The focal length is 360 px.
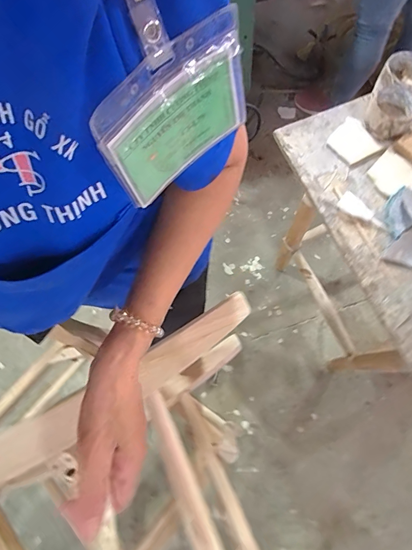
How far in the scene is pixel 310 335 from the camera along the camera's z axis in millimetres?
1178

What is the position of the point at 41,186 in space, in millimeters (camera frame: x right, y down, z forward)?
(-81, -44, 180)

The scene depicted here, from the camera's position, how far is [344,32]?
1401 mm

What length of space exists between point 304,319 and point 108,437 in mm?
989

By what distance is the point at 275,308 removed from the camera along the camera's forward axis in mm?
1212

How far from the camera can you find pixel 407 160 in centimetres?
59.9

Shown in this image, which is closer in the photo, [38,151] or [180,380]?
[38,151]

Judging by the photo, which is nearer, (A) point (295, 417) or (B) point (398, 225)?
(B) point (398, 225)

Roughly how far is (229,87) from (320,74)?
144.6cm

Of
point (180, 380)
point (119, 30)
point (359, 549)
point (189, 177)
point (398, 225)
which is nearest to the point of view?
point (119, 30)

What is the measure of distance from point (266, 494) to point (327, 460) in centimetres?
20.6

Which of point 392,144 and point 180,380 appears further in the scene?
point 180,380

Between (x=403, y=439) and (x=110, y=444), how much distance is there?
1129 millimetres

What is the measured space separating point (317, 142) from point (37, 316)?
559 millimetres

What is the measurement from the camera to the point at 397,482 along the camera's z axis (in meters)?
1.087

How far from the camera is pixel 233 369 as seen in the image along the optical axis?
117.8 cm

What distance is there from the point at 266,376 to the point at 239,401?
11.3 cm

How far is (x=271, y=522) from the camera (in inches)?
41.54

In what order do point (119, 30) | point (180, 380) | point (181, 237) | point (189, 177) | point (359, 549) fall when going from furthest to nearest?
point (359, 549)
point (180, 380)
point (181, 237)
point (189, 177)
point (119, 30)

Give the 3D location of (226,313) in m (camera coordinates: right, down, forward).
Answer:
(0.026, 0.046, 0.452)

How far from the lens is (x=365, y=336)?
117.4 cm

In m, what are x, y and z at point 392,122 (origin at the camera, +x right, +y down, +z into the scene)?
(0.326, -0.267, 0.586)

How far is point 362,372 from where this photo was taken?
112.6 cm
